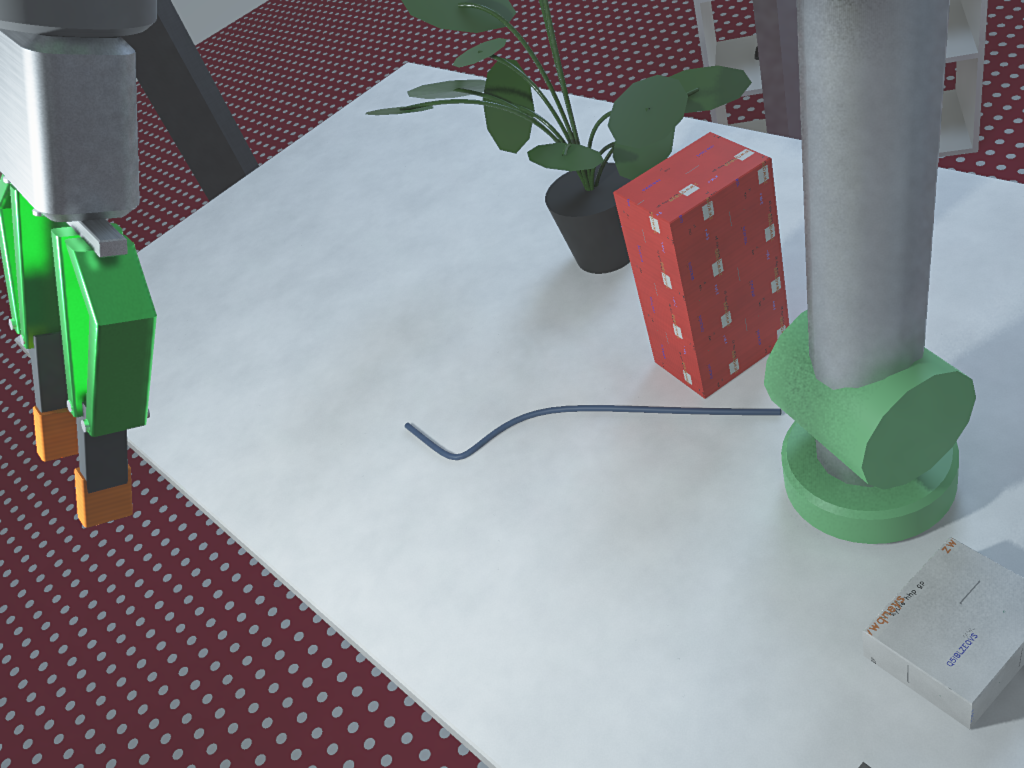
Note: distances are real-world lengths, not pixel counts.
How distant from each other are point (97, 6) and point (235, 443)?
0.650 metres

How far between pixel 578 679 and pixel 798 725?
142 mm

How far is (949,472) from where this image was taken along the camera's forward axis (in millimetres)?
619

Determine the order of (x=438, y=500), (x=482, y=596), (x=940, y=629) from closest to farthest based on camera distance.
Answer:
(x=940, y=629) < (x=482, y=596) < (x=438, y=500)

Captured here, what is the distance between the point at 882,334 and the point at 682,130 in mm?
595

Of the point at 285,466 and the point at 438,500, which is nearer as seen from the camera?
the point at 438,500

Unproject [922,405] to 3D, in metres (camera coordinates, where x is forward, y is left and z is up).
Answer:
(0.562, -0.245, -0.013)

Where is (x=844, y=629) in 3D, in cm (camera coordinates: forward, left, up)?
(59.9, -21.1, -15.6)

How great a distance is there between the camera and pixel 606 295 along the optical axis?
2.955ft

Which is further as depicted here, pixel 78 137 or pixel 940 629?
pixel 940 629

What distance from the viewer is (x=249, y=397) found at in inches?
37.16

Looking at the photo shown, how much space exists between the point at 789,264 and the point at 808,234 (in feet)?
1.127

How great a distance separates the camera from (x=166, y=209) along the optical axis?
11.355 ft

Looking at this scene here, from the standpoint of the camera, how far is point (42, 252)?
36.5 centimetres

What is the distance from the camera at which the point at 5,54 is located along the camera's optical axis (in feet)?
0.982

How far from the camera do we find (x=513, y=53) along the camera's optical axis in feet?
11.731

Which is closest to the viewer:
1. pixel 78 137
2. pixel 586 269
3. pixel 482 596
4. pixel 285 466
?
pixel 78 137

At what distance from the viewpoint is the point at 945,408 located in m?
0.575

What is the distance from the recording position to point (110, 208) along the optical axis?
0.317m

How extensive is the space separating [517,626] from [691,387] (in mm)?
249

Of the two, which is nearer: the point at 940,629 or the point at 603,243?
the point at 940,629

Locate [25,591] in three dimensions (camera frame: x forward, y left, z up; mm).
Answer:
(2230, 1151, -491)

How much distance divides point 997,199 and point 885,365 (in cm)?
39.4
